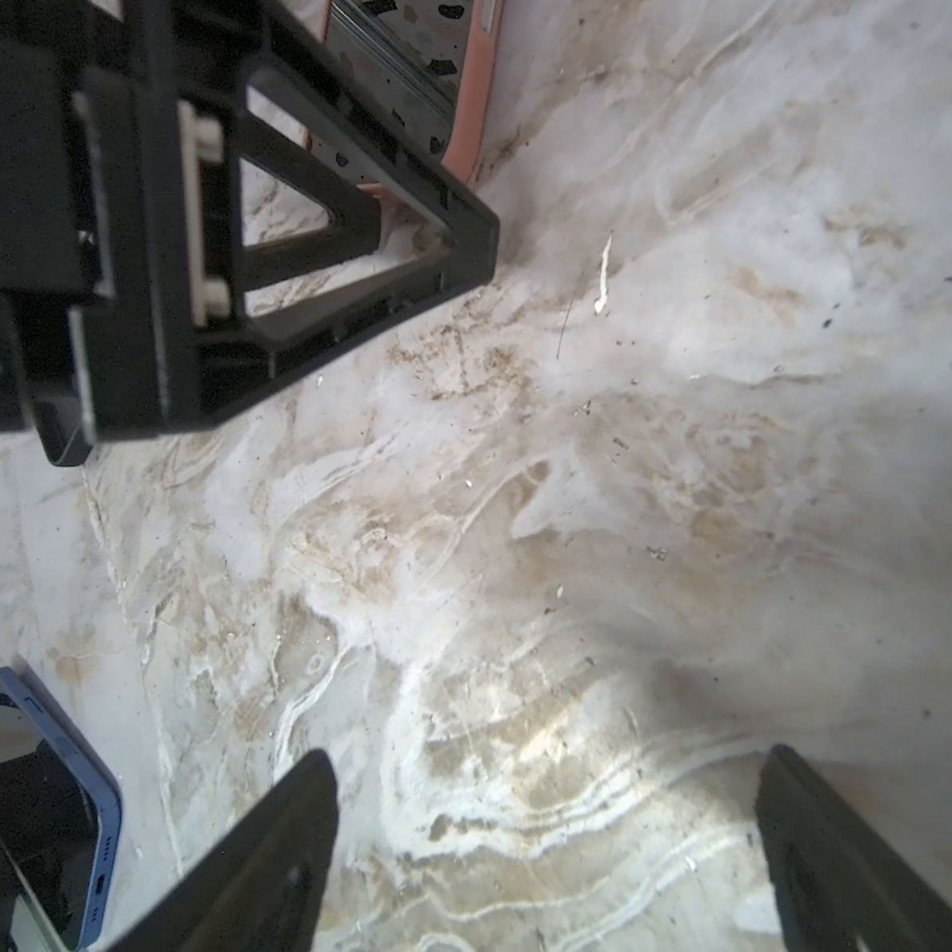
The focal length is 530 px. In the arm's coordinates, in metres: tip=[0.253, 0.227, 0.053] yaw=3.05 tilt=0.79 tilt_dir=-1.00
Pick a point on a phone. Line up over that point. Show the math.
Phone: pixel (44, 791)
Spot straight below the gripper: (627, 717)
Error right in the image ≈ -0.300 m
Error up in the image ≈ -0.073 m
Image right, in the arm's axes = (cos(yaw), sin(yaw)) = (cos(3.05), sin(3.05)) = (-0.996, 0.091)
Image up, in the arm's axes = (-sin(yaw), cos(yaw)) = (-0.091, -0.996)
Move = error right × image right + error up × image up = -0.300 × (-0.996, 0.091) + (-0.073) × (-0.091, -0.996) = (0.305, 0.045) m
Goal = tip + move = (0.253, 0.227) + (0.305, 0.045) = (0.558, 0.272) m
Distance to move = √(0.305² + 0.045²) = 0.308 m
Already lined up (within 0.02 m)? 0.308 ≥ 0.02, so no
